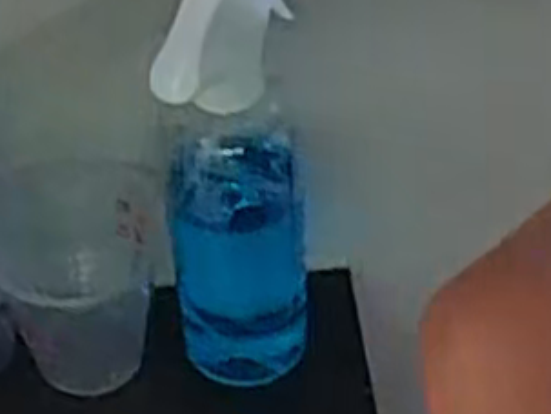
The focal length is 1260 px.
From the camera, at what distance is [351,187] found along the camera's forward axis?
642 mm

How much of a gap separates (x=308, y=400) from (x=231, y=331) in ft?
0.190

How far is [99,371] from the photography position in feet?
2.095

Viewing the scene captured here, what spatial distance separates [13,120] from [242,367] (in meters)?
0.169

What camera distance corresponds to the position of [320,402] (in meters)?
0.650

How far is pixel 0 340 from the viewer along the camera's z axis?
626 millimetres

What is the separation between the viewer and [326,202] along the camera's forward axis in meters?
0.647

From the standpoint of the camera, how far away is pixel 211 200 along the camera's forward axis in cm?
55.7

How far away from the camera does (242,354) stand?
0.638 m

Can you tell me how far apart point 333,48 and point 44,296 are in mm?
188

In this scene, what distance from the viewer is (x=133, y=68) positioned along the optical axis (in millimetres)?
584

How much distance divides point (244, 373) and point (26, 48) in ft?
0.642

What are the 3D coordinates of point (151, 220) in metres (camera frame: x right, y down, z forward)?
(-0.060, 0.007, 0.613)

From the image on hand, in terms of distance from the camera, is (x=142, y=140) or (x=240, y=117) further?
(x=142, y=140)

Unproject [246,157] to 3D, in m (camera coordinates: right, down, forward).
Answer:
(-0.012, -0.021, 0.544)

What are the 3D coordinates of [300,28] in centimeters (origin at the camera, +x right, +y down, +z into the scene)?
(1.1, -7.7, 55.7)

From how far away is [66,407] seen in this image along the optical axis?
642 millimetres

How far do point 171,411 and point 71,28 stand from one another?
0.669 feet

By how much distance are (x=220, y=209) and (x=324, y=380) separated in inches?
5.50

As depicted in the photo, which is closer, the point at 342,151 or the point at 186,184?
the point at 186,184

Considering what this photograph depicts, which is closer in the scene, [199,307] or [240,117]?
[240,117]
